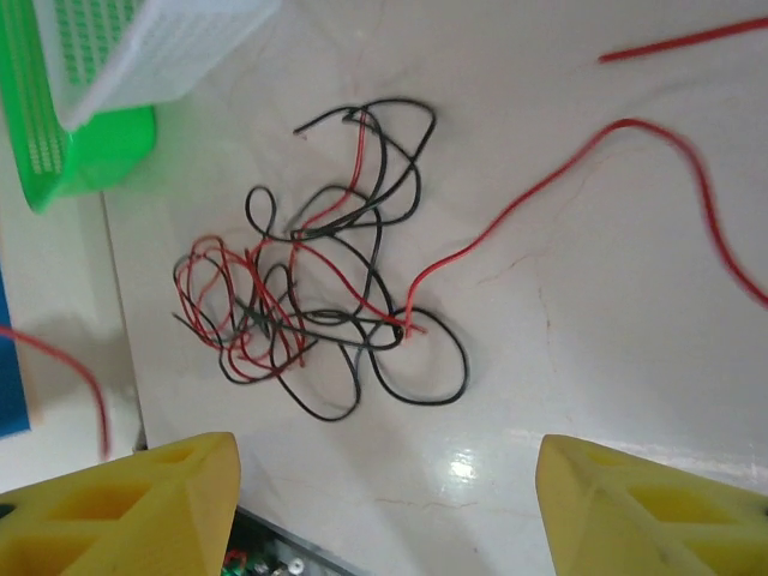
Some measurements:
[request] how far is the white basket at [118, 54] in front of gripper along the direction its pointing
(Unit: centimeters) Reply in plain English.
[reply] 26.9 centimetres.
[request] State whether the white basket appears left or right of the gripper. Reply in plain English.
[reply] left
